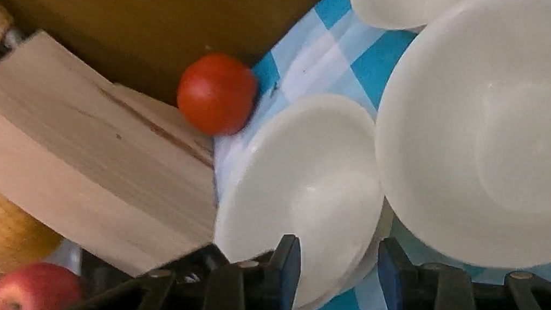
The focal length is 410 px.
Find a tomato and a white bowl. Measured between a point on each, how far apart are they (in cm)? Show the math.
Tomato: at (216, 92), depth ≈ 30.4 cm
White bowl: at (526, 115), depth ≈ 16.3 cm
Gap in the image plane ≈ 17.9 cm
Depth gap = 30.4 - 16.3 = 14.1 cm
Distance = √(gap in the image plane² + depth gap²) = √(17.9² + 14.1²) = 22.8 cm
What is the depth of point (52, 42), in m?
0.264
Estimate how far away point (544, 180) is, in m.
0.149
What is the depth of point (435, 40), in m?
0.164
